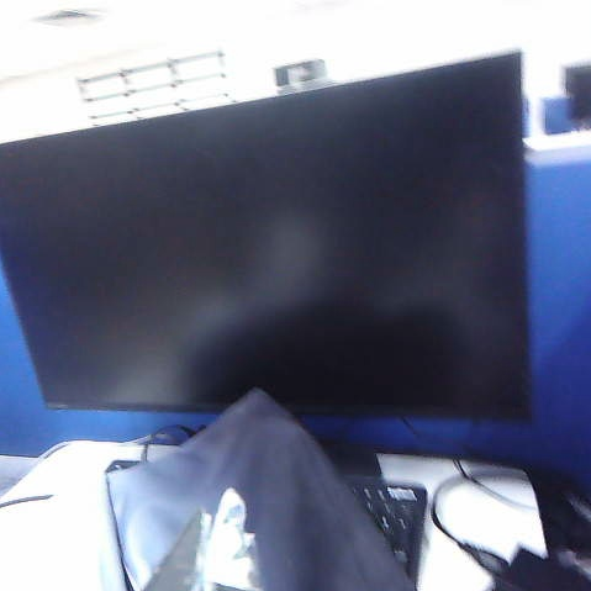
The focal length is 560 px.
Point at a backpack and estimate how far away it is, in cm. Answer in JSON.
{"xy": [268, 494], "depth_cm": 48.1}
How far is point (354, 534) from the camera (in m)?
0.405
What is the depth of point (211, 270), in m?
0.646
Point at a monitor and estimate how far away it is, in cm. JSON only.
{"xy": [268, 247], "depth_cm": 61.3}
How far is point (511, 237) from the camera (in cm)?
52.8
